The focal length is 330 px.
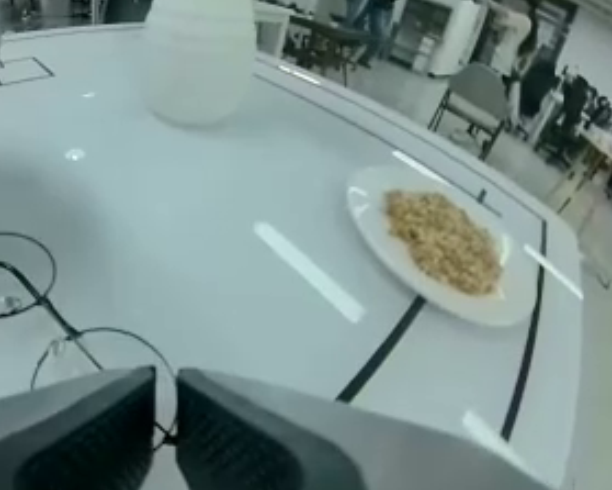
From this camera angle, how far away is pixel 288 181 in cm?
24.9

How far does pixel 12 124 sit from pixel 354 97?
1.425 feet

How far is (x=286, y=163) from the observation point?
267 millimetres

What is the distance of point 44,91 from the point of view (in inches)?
9.17

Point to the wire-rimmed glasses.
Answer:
[25, 282]

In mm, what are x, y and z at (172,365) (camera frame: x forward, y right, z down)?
(124, -51, 51)

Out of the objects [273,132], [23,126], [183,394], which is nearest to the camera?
[183,394]

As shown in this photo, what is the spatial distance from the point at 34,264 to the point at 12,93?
0.240 meters

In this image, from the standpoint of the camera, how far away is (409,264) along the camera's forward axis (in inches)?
8.37

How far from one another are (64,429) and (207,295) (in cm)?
10.2

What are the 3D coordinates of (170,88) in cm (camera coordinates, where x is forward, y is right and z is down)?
(23.3, -10.3, -12.8)

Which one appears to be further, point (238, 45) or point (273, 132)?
point (273, 132)

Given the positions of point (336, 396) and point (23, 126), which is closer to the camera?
point (336, 396)

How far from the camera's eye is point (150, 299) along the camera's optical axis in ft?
0.456

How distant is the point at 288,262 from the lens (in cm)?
19.0

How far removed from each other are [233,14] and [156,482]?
0.283 metres

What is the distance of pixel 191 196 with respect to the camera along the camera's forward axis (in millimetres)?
199

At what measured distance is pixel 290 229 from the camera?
210mm
